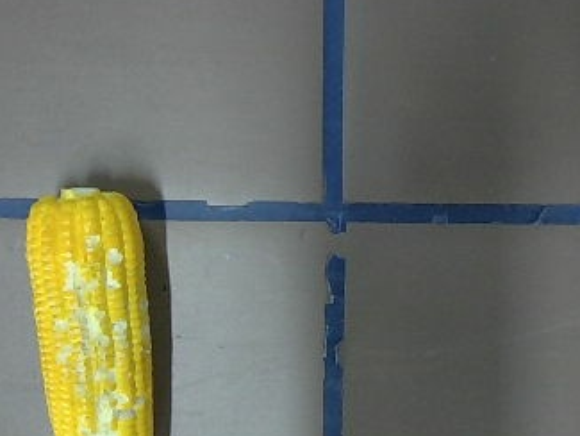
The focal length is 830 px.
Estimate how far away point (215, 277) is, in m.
0.414
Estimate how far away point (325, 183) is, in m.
0.406
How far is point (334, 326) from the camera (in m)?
0.419
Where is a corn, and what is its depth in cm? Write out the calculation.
Pixel: (84, 240)
Opposite edges: (43, 374), (149, 361)
Size in the image = sqrt((149 - 43)**2 + (374 - 361)**2) = 107 px
Physical size ~ 4.8 cm
Distance from the camera = focal length * physical size / size in the image = 830 * 4.8 / 107 = 37.2 cm
